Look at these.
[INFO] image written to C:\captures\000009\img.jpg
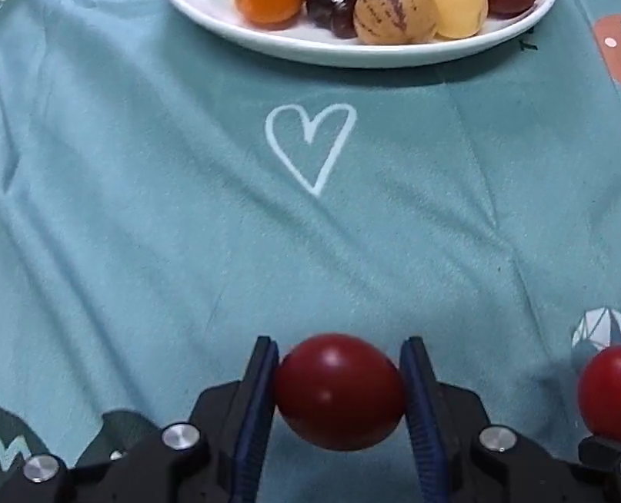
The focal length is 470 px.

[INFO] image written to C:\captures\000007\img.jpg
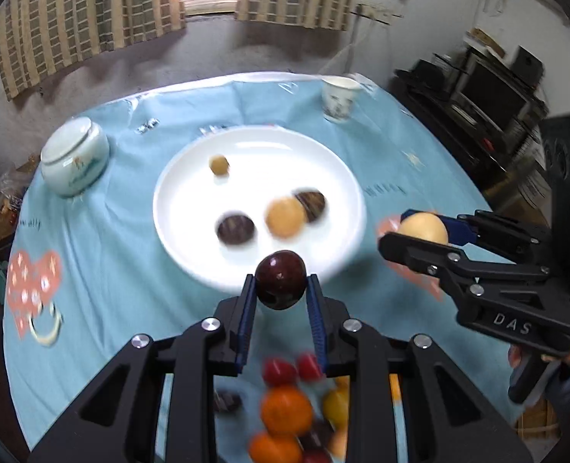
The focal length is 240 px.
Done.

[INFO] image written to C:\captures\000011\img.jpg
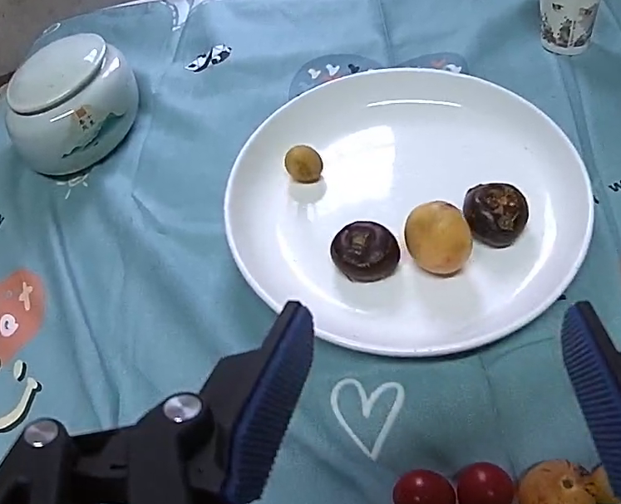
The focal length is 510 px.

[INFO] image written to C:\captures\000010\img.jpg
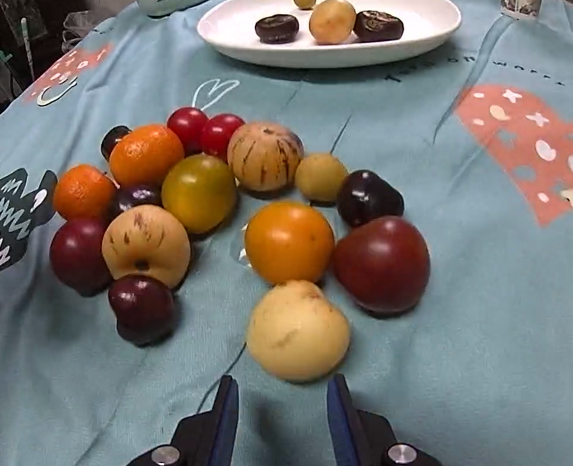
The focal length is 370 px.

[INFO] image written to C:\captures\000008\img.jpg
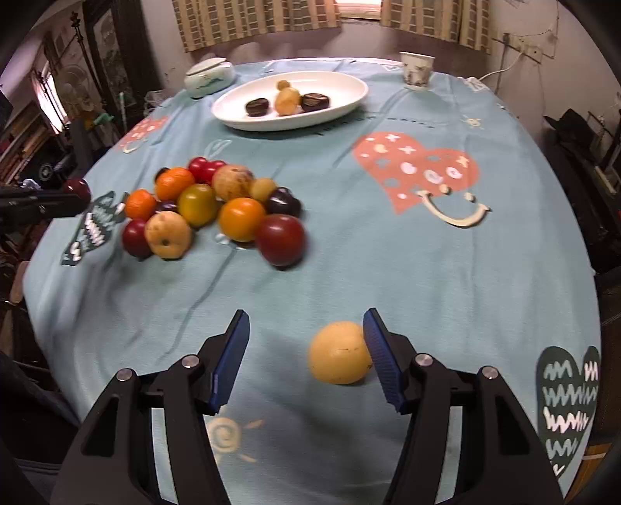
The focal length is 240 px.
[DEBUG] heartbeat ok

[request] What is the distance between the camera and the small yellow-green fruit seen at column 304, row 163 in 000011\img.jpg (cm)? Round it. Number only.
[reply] 37
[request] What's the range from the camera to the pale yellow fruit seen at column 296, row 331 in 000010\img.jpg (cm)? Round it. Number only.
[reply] 12
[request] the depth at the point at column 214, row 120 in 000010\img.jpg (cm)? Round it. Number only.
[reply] 22
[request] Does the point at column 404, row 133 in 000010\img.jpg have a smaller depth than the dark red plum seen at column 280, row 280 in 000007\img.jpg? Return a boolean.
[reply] False
